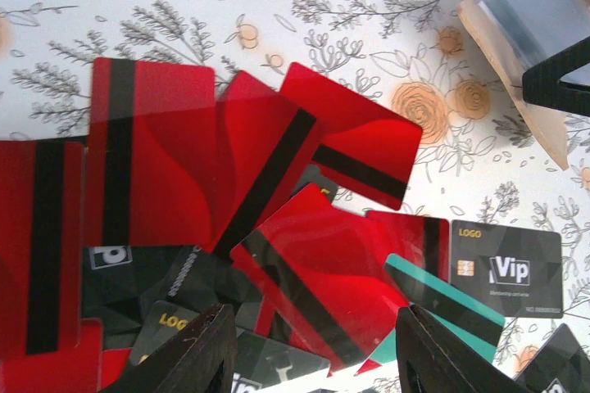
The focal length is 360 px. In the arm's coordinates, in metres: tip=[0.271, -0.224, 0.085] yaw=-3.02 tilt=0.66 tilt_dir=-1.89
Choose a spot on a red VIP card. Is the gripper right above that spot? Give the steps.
Red VIP card: pixel (21, 175)
Where the gripper would land: (267, 293)
Gap right in the picture ≈ -0.103 m
Gap up in the picture ≈ 0.051 m
Picture right, in the arm's axes = (cos(yaw), sin(yaw)) = (cos(-3.02), sin(-3.02)) = (-0.993, -0.121)
Picture up, in the arm's axes = (-sin(yaw), cos(yaw)) = (0.121, -0.993)
Move = gap right × picture right + gap up × picture up = -0.103 × (-0.993, -0.121) + 0.051 × (0.121, -0.993) = (0.108, -0.038) m
New position = tip + move = (0.271, -0.224) + (0.108, -0.038) = (0.379, -0.262) m
Distance to move = √(0.108² + (-0.038)²) = 0.114 m
Lined up (within 0.02 m)? 0.114 ≥ 0.02, so no
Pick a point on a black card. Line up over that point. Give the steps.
Black card: pixel (506, 264)
Where the gripper would land: (267, 293)
Gap right in the picture ≈ 0.145 m
Gap up in the picture ≈ 0.010 m
Picture right, in the arm's axes = (cos(yaw), sin(yaw)) = (cos(-3.02), sin(-3.02)) = (-0.993, -0.121)
Picture up, in the arm's axes = (-sin(yaw), cos(yaw)) = (0.121, -0.993)
Move = gap right × picture right + gap up × picture up = 0.145 × (-0.993, -0.121) + 0.010 × (0.121, -0.993) = (-0.143, -0.027) m
New position = tip + move = (0.271, -0.224) + (-0.143, -0.027) = (0.128, -0.251) m
Distance to move = √((-0.143)² + (-0.027)²) = 0.146 m
Already lined up (within 0.02 m)? 0.146 ≥ 0.02, so no
